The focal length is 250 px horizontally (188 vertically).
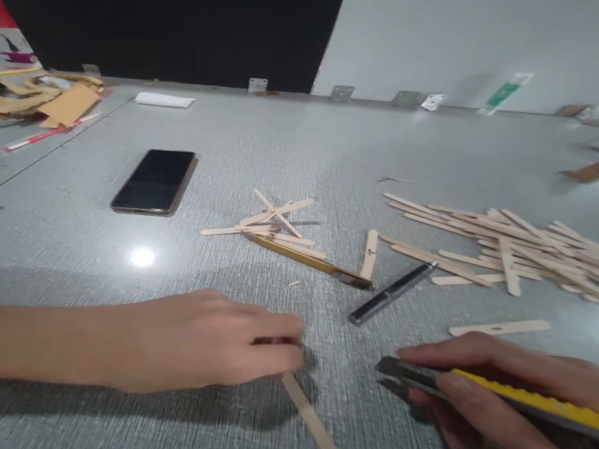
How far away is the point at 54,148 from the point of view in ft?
0.993

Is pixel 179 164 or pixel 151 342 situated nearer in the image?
pixel 151 342

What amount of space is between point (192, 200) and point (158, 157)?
0.125 m

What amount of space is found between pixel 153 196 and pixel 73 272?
0.143 metres

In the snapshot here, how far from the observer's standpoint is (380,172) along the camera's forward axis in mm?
434

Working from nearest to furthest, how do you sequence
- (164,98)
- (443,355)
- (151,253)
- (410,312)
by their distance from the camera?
(443,355)
(151,253)
(410,312)
(164,98)

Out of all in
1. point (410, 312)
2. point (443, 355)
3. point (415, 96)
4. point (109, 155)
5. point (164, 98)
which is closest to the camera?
point (443, 355)

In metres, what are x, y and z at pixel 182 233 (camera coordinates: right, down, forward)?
(-0.132, 0.014, 0.259)

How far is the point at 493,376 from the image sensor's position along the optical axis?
0.174 metres

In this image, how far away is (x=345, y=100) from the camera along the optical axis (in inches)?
26.04

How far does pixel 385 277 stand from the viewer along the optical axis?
0.951ft

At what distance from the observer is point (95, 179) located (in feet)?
0.924

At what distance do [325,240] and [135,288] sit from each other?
0.697 ft

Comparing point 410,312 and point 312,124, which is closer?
point 410,312

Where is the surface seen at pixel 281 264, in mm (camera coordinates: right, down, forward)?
(-20, 55, 268)

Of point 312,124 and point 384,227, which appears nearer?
point 384,227

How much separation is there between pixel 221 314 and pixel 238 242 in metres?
0.132

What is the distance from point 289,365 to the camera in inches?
6.22

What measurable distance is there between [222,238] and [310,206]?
5.21 inches

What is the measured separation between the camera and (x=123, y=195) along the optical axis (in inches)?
10.55

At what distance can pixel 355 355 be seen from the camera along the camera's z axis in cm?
22.8

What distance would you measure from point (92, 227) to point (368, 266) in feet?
1.018

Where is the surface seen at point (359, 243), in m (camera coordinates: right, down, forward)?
(0.062, 0.028, 0.314)
